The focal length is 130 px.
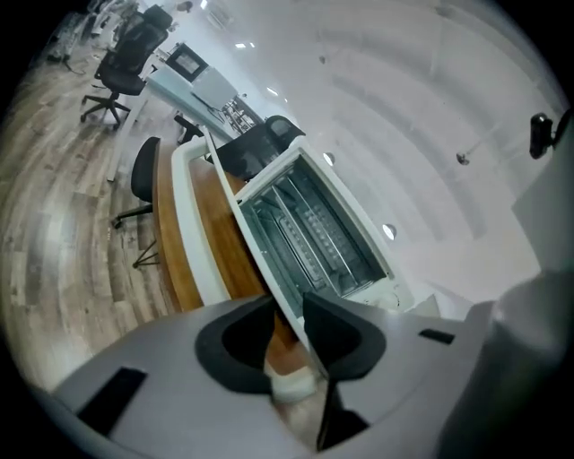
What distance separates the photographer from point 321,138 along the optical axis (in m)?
4.93

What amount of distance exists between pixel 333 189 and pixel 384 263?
0.17 metres

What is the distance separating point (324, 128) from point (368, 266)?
573.8 centimetres

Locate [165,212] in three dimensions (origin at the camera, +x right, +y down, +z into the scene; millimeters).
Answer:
(-211, -28, 187)

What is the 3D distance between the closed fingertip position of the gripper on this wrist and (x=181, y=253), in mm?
187

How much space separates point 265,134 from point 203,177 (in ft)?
2.20

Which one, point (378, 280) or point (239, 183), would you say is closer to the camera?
point (378, 280)

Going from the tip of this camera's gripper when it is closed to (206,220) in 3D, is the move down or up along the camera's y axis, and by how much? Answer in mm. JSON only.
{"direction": "up", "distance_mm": 69}

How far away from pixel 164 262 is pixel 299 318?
273 mm

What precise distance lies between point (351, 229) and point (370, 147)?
15.747 feet

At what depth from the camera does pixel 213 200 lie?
33.0 centimetres

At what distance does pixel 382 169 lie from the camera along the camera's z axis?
365.5 centimetres

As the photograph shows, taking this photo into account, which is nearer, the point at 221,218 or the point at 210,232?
the point at 210,232

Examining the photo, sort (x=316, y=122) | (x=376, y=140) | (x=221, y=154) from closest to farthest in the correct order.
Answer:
(x=221, y=154)
(x=376, y=140)
(x=316, y=122)

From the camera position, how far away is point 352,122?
334.5cm

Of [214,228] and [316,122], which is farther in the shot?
[316,122]

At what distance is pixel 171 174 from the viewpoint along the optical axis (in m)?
0.24

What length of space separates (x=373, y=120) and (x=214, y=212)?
4347 millimetres

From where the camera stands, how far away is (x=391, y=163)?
3.14 m

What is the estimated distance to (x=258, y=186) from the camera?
315mm

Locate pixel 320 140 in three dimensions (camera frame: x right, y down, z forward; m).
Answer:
(1.365, -3.616, 4.902)

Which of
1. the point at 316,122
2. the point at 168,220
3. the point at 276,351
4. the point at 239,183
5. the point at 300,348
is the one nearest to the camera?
the point at 168,220

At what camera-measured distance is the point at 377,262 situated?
0.728ft

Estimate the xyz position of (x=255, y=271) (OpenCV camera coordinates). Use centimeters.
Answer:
(-7.9, 10.7, 32.0)

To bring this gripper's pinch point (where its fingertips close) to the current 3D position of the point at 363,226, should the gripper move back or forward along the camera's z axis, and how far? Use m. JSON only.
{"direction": "forward", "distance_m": 0.113}

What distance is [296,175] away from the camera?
1.129 feet

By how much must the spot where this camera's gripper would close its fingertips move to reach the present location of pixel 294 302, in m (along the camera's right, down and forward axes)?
(0.010, 0.132, 0.200)
